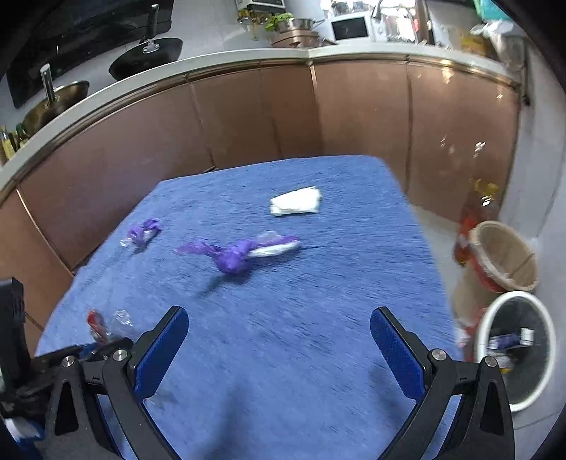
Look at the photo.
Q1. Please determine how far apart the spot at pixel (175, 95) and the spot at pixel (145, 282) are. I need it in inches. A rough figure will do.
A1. Just about 21 inches.

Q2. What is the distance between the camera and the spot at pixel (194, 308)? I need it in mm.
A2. I'd say 209 millimeters.

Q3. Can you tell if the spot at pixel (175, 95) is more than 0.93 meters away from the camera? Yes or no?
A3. No

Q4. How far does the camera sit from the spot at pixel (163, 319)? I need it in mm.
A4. 90 millimeters from the camera.

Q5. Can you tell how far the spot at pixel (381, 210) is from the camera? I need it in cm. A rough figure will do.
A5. The spot at pixel (381, 210) sits about 27 centimeters away.

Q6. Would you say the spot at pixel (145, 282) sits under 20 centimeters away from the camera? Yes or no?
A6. No

